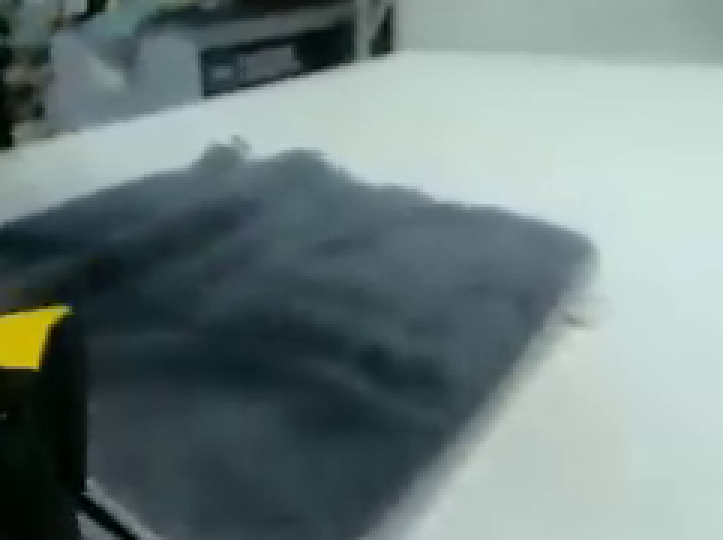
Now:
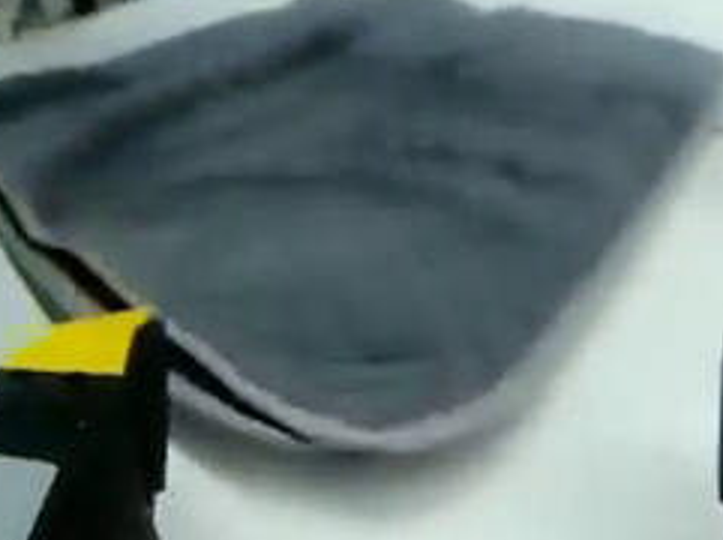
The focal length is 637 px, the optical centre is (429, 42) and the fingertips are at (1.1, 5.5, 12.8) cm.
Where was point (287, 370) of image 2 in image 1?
[179, 527]
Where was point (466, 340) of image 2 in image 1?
[329, 514]
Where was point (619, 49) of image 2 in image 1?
[487, 232]
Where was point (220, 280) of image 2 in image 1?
[124, 443]
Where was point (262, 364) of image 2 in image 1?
[159, 520]
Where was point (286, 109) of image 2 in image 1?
[187, 287]
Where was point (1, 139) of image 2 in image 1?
out of view
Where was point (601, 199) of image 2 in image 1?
[453, 390]
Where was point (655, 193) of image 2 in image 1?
[499, 390]
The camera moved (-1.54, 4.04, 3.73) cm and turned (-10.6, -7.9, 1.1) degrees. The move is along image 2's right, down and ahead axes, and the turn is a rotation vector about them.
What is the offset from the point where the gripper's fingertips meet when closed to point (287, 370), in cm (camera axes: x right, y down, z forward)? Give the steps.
Same point in image 1: (179, 527)
Lens distortion: too large to triangulate
Estimated depth ≈ 13.7 cm
Right of the camera ≈ -3.5 cm
Down from the camera ≈ 8.0 cm
From the fingertips = (right, down, depth) − fingertips = (-3.5, 8.0, 13.7) − (1.1, 5.5, 12.8) = (-4.6, 2.5, 0.9) cm
Would the fingertips close on that exact spot? no
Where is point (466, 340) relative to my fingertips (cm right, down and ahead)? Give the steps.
Same point in image 1: (329, 514)
Lens distortion: too large to triangulate
Estimated depth ≈ 15.3 cm
Right of the camera ≈ 1.0 cm
Down from the camera ≈ 7.8 cm
From the fingertips = (right, down, depth) − fingertips = (1.0, 7.8, 15.3) − (1.1, 5.5, 12.8) = (-0.1, 2.3, 2.5) cm
Would the fingertips close on that exact spot? no
